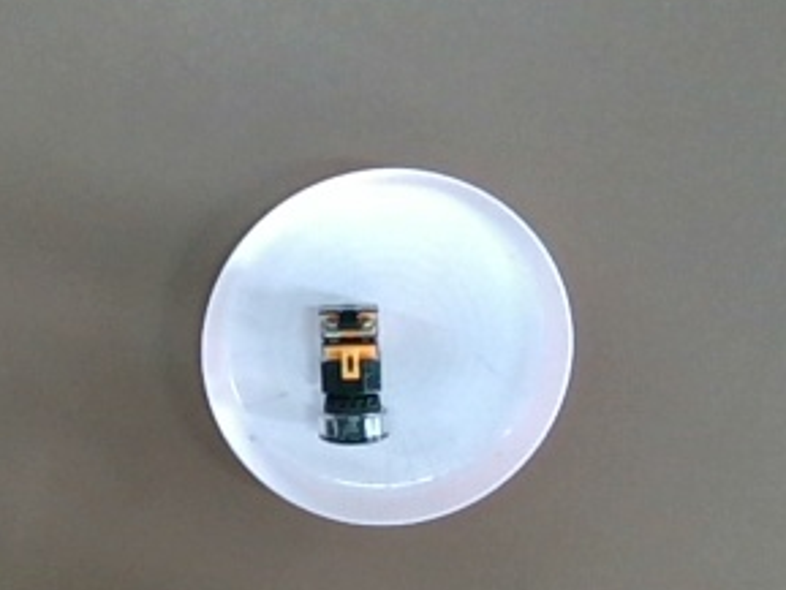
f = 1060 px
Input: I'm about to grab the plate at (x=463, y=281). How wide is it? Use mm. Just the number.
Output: 185
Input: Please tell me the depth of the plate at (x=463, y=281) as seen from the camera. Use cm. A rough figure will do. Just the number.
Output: 53
